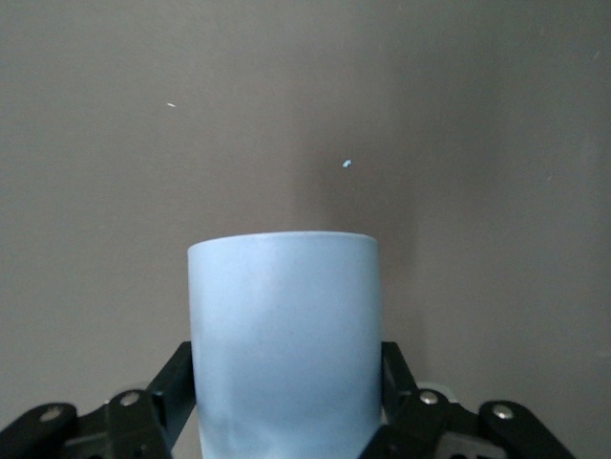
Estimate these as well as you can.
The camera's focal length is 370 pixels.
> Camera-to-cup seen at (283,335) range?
10.9cm
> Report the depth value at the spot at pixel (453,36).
30.0cm
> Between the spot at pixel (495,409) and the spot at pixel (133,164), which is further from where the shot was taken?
the spot at pixel (133,164)
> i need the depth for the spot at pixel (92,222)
30.0cm
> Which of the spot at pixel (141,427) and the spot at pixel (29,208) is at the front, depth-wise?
the spot at pixel (141,427)
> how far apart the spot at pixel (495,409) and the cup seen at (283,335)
6.4cm
